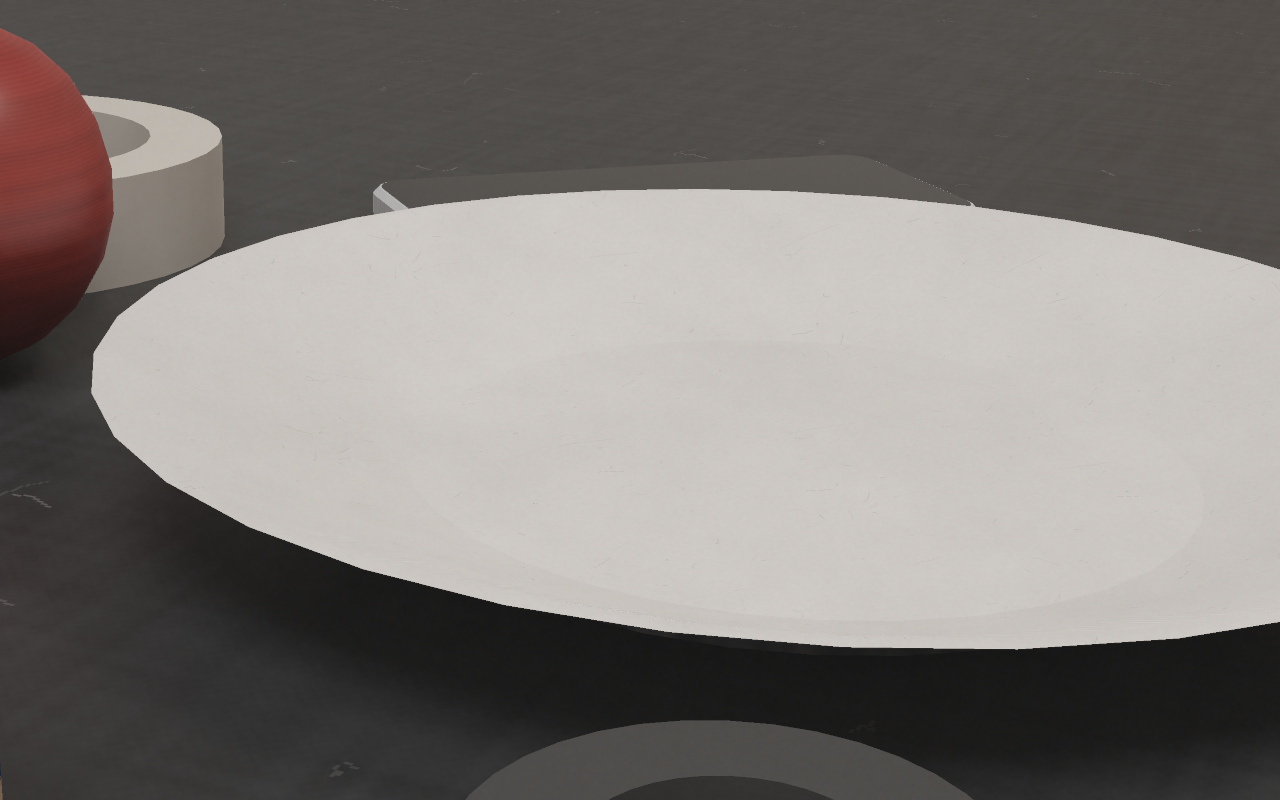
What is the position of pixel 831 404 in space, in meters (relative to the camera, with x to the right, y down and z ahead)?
(0.035, 0.001, 0.388)

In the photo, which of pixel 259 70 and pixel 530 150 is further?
pixel 259 70

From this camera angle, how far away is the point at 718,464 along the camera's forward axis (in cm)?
35.6

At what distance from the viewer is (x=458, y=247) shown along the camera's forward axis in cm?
43.0

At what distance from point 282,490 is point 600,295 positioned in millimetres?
135

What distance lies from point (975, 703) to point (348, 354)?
149mm

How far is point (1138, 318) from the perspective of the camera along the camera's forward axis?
0.41 meters

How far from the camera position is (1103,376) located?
0.40 meters

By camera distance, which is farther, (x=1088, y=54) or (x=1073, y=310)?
(x=1088, y=54)

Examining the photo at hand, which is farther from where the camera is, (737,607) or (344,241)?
(344,241)

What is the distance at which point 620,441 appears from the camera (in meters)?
0.36

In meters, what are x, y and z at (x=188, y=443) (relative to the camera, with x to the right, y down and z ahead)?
(-0.066, 0.006, 0.312)

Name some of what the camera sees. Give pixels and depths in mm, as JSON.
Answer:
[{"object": "plate", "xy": [738, 415], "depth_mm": 380}]

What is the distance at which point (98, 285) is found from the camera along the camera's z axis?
0.45 m

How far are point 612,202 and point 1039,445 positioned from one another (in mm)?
124

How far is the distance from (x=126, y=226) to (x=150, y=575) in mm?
160

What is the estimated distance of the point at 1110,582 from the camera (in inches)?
12.37

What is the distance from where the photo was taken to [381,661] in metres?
0.29
